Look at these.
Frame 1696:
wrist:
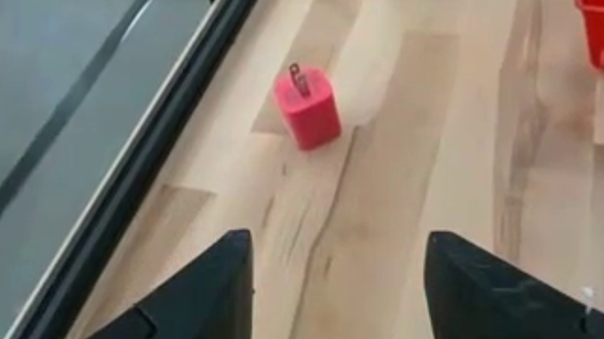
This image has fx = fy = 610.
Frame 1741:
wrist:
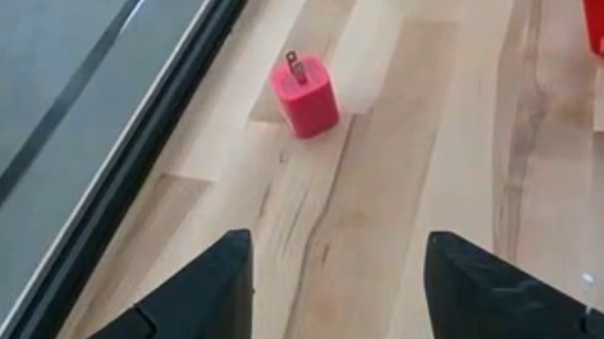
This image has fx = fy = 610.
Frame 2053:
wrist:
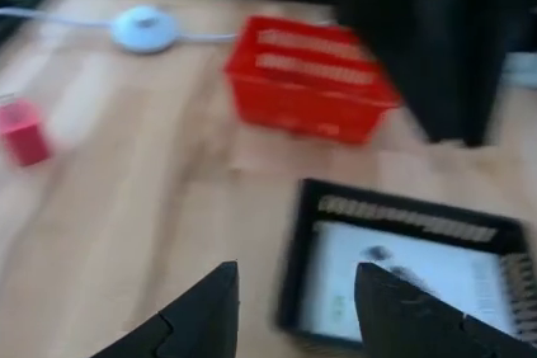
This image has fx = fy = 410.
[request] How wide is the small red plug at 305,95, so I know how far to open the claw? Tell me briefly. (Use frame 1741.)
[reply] 3.6 cm
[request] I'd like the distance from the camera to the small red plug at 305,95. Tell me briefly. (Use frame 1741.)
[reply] Somewhere near 37.9 cm.
